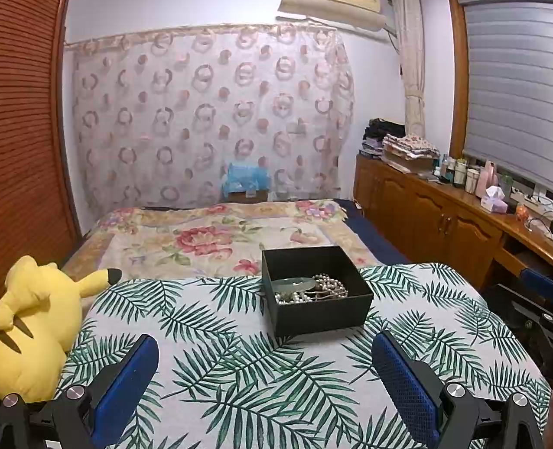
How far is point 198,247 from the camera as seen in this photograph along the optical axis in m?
1.099

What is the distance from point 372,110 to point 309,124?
0.637 meters

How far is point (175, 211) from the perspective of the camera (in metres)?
1.443

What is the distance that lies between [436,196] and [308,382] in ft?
5.017

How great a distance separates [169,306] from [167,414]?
0.175m

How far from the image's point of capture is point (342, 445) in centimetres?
18.3

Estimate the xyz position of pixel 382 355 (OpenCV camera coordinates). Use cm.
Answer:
(4.5, 5.3, 9.5)

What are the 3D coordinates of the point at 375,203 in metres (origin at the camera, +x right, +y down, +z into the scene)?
(0.809, -0.185, 2.073)

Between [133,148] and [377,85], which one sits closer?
[133,148]

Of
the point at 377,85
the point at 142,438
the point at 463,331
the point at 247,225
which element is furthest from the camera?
the point at 377,85

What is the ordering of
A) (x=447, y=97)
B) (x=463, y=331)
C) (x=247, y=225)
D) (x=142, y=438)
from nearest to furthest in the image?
(x=142, y=438) < (x=463, y=331) < (x=247, y=225) < (x=447, y=97)

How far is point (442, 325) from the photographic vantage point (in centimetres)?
33.2

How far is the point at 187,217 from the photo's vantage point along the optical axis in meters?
1.388

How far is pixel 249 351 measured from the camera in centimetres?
29.3

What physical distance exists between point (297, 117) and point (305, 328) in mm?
2025

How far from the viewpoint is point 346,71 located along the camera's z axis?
1974 mm

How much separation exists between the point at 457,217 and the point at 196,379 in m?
1.505

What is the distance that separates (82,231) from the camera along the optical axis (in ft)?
6.534

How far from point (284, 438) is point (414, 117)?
90.71 inches

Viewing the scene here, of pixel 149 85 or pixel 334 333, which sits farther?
pixel 149 85

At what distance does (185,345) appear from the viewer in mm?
293

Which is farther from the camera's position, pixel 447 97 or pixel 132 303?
pixel 447 97

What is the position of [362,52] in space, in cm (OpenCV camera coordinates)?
(76.3, -156.0, 192.7)
